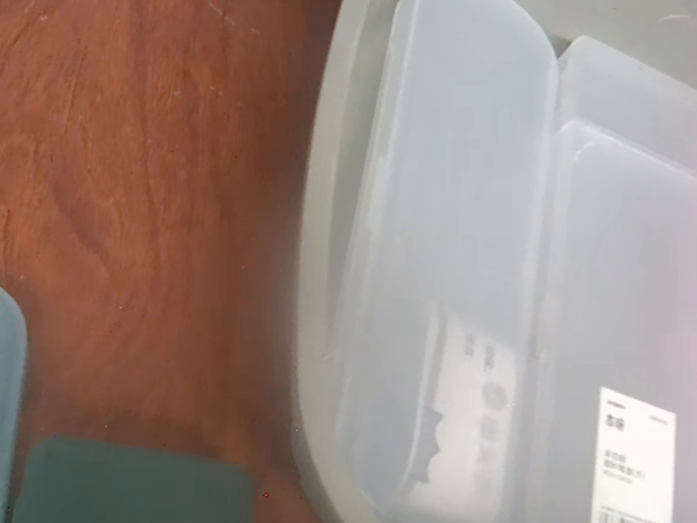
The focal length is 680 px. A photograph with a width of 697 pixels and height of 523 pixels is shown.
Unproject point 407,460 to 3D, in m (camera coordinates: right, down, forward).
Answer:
(0.018, 0.061, 0.218)

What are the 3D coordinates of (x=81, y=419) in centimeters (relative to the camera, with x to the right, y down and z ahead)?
(-8.9, 4.9, 21.2)

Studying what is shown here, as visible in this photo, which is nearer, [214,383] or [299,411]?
[299,411]

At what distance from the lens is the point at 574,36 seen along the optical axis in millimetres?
339

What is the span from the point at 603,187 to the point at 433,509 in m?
0.148

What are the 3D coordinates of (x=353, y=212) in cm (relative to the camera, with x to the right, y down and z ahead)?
(0.0, -1.3, 24.2)

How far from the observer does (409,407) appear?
0.226 metres

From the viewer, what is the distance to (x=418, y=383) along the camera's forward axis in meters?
0.231

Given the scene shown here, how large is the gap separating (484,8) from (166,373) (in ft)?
0.622

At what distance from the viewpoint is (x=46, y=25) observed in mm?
272

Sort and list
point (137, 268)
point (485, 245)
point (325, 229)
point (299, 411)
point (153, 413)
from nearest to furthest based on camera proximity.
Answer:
point (299, 411), point (325, 229), point (153, 413), point (137, 268), point (485, 245)

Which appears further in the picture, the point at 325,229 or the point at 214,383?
the point at 214,383

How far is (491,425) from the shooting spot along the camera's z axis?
0.238 meters

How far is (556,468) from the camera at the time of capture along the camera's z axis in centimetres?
23.9

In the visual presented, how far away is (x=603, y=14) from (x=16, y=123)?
0.804 feet

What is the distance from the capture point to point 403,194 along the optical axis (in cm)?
25.6

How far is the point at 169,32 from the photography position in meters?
0.292

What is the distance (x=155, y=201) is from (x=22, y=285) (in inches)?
2.26

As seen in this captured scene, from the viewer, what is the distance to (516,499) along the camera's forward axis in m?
0.232

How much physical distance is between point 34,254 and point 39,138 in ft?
0.145

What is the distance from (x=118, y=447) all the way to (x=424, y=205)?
0.135 m

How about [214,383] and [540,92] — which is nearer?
[214,383]

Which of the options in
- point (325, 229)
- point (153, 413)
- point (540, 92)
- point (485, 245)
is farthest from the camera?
point (540, 92)
